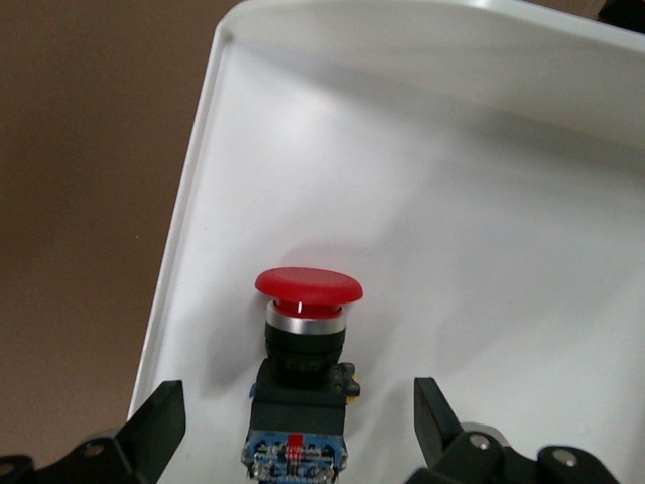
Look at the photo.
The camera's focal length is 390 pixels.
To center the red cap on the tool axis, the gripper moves 0 inches to the right and 2 inches up.
